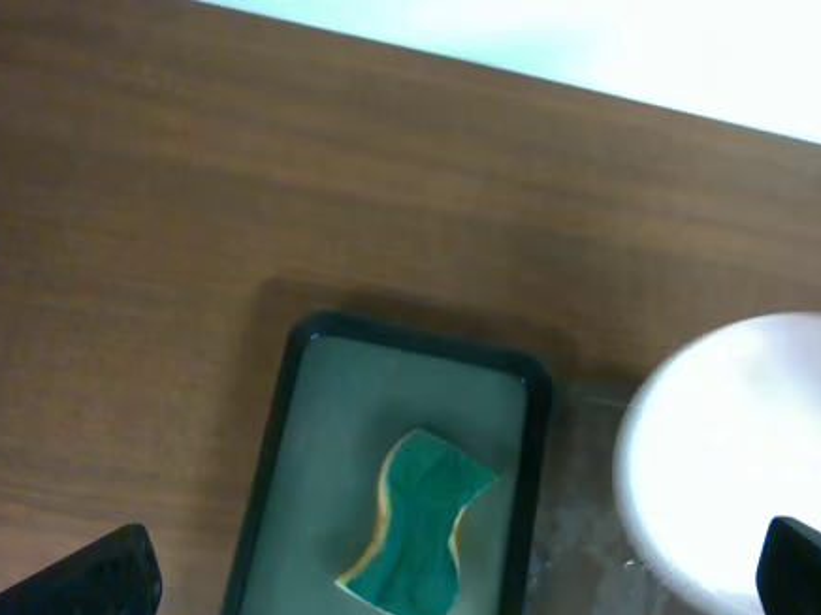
> Does the hand have to go higher or lower in its camera image to point at the sponge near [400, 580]? Answer in JSON.
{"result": "down"}
> fingertips to the sponge, forward component along the gripper's pointing direction only? In cm, please. Answer in JSON.
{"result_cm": 21.1}
> How far ahead of the fingertips is the narrow dark green black-rimmed tray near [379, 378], measured along the gripper's pointing direction? In cm, please. Answer in JSON.
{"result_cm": 32.0}
> In this wrist-cam shot, is the sponge on the left or the right side of the fingers? Answer in JSON.
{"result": "left"}
> My fingers vs the narrow dark green black-rimmed tray: how far apart, left to right? In cm, please. Answer in JSON. Positive means right.
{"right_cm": -6.1}
